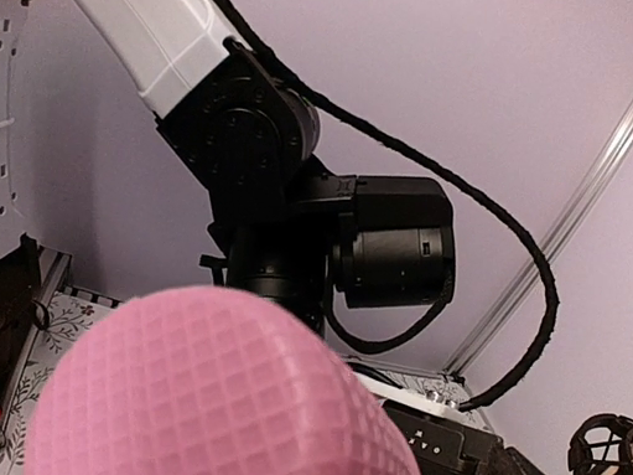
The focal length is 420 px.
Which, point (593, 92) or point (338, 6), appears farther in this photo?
point (593, 92)

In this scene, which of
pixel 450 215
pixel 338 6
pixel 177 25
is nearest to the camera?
pixel 177 25

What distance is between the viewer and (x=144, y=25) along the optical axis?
17.8 centimetres

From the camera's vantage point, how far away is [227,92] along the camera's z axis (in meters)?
0.182

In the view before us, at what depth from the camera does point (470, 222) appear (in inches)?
25.51

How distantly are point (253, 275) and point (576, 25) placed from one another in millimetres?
609

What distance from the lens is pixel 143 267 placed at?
0.566 meters

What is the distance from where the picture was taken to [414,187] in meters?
0.215

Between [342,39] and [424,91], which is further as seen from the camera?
[424,91]

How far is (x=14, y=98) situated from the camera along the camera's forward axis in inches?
16.29

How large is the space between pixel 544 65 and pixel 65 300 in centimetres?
72.9

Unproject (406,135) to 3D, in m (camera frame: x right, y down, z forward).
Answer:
(0.120, -0.137, 0.548)

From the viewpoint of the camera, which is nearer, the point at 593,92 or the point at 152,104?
the point at 152,104

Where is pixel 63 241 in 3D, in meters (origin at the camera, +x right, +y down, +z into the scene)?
(-0.354, 0.001, 0.521)

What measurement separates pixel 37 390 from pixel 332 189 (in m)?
0.361

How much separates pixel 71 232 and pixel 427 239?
50.1 cm

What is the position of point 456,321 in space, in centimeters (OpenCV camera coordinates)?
(26.4, 15.9, 75.7)

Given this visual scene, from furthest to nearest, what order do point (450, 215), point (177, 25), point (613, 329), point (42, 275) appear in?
point (613, 329)
point (42, 275)
point (450, 215)
point (177, 25)

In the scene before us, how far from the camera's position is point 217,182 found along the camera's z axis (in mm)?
196

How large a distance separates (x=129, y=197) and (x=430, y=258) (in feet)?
1.424

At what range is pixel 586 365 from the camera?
1.843ft

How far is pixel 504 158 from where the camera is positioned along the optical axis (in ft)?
1.953
